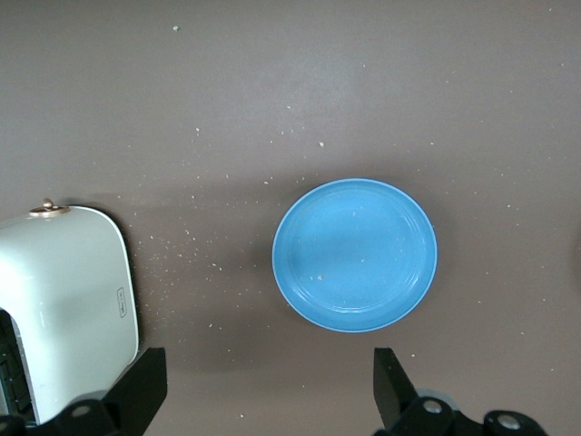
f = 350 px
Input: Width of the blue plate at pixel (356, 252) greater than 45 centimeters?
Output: no
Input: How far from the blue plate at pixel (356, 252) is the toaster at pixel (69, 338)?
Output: approximately 32.3 centimeters
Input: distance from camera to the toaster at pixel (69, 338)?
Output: approximately 33.8 centimeters
